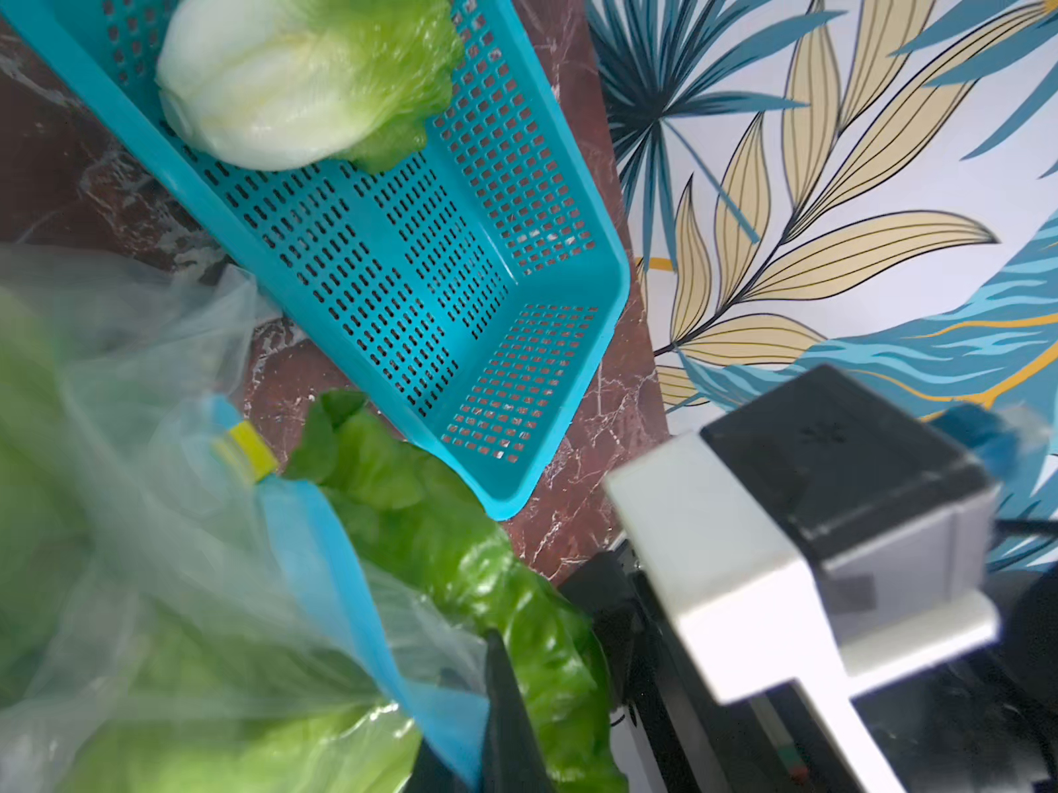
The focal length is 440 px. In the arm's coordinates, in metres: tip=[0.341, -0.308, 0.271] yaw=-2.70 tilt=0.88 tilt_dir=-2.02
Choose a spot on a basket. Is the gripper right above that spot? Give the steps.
Basket: pixel (379, 275)
Spot straight below the gripper: (203, 494)
Gap right in the picture: about 0.119 m
Gap up in the picture: about 0.152 m
Picture right, in the arm's axes = (cos(yaw), sin(yaw)) = (cos(-2.70), sin(-2.70)) = (-0.904, -0.427)
Picture up, in the arm's axes = (-sin(yaw), cos(yaw)) = (0.427, -0.904)
Move = gap right * picture right + gap up * picture up = 0.119 * (-0.904, -0.427) + 0.152 * (0.427, -0.904) = (-0.043, -0.188) m
Goal = tip + move = (0.341, -0.308) + (-0.043, -0.188) = (0.298, -0.496) m
Distance to move = sqrt((-0.043)^2 + (-0.188)^2) = 0.193 m
Lined up (within 0.02 m)? 0.193 >= 0.02, so no
